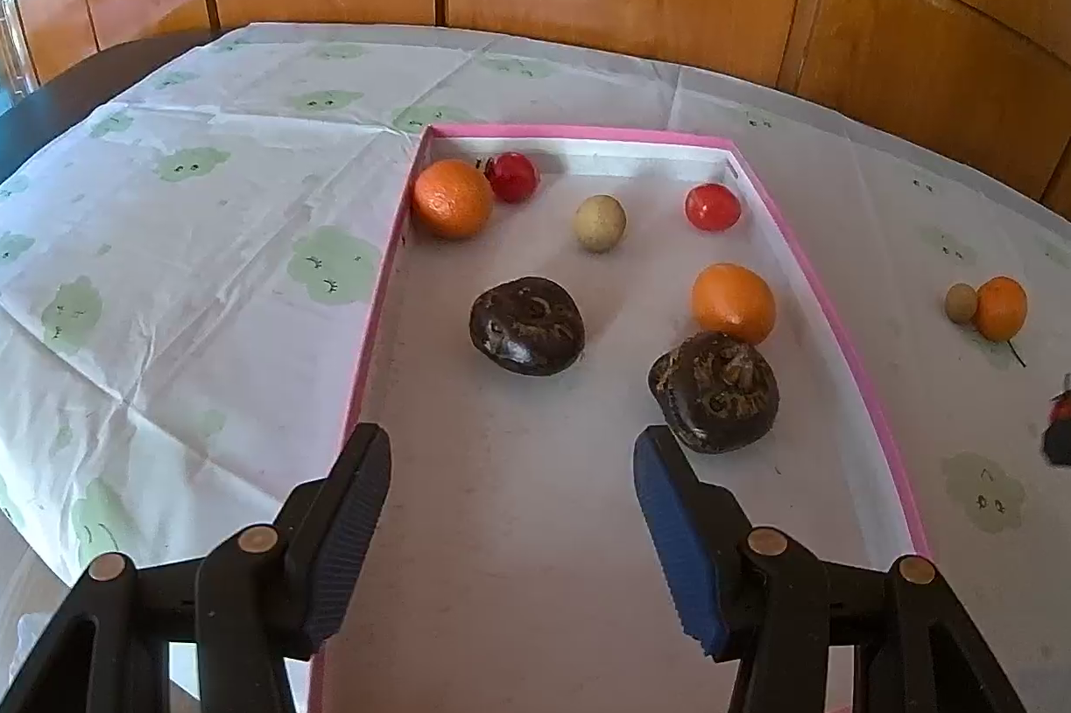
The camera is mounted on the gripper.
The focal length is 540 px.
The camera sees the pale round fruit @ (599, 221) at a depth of 0.25 m.
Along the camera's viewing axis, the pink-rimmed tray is 0.14 m out.
